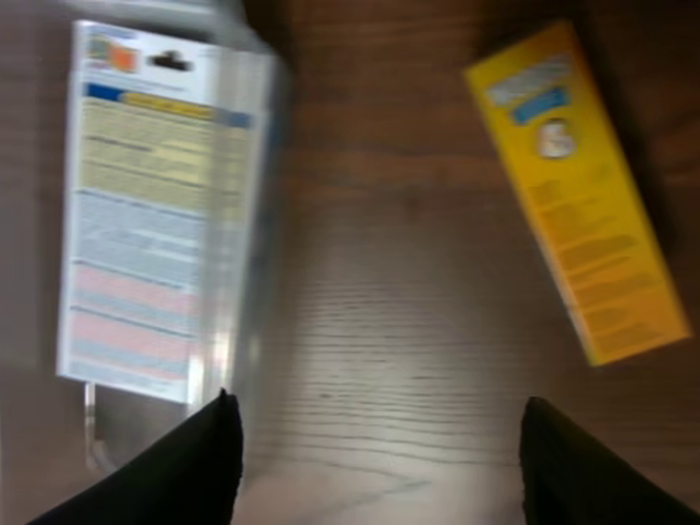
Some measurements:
Prompt: the yellow box how wide
Measure in cm.
Response: 4.3

Prompt: What would the yellow box measure tip to tip? Measure in cm.
Response: 13.9

